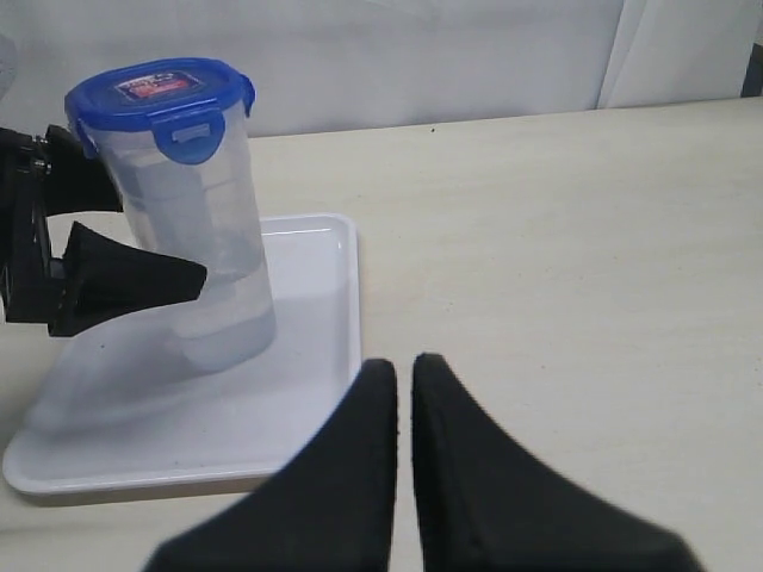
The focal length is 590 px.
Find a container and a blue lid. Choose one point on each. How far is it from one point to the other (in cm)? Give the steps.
Container: at (162, 122), depth: about 27.6 cm
Blue lid: at (175, 98), depth: about 28.6 cm
Offset across the image: about 1.4 cm
Depth offset = 28.6 - 27.6 = 1.0 cm
Straight-line distance = sqrt(offset across the image^2 + depth offset^2) = sqrt(1.4^2 + 1.0^2) = 1.7 cm
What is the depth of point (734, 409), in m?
0.339
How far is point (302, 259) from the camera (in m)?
0.487
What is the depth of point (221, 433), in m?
0.344
